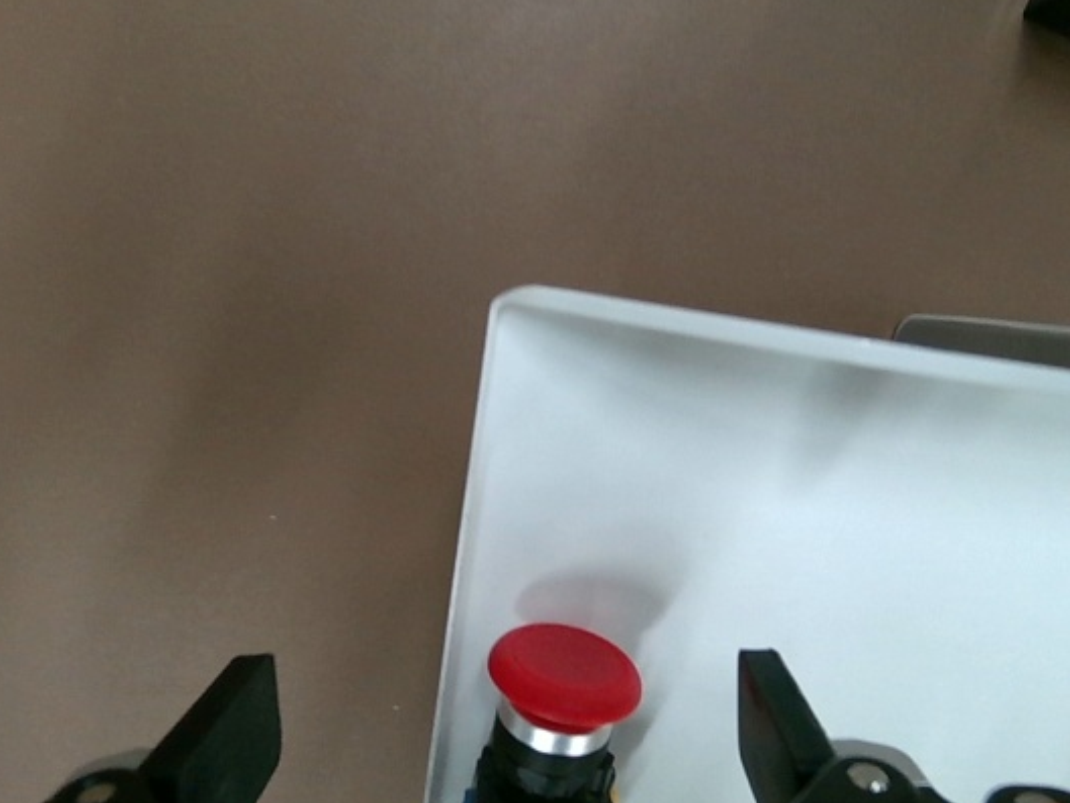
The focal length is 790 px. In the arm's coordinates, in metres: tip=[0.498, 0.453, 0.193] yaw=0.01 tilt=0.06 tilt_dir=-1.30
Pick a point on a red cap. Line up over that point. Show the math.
Red cap: at (565, 676)
Where the gripper would land: (513, 582)
Gap right in the image ≈ 0.013 m
Gap up in the image ≈ -0.016 m
Image right, in the arm's axes = (cos(yaw), sin(yaw)) = (cos(0.01), sin(0.01)) = (1.000, 0.010)
Image up, in the arm's axes = (-sin(yaw), cos(yaw)) = (-0.010, 1.000)
Move = gap right · image right + gap up · image up = 0.013 · (1.000, 0.010) + (-0.016) · (-0.010, 1.000) = (0.013, -0.016) m
Target = tip + move = (0.498, 0.453) + (0.013, -0.016) = (0.511, 0.437) m
Length of the move = √(0.013² + (-0.016)²) = 0.021 m
Lined up before moving (within 0.02 m)? 0.021 ≥ 0.02, so no
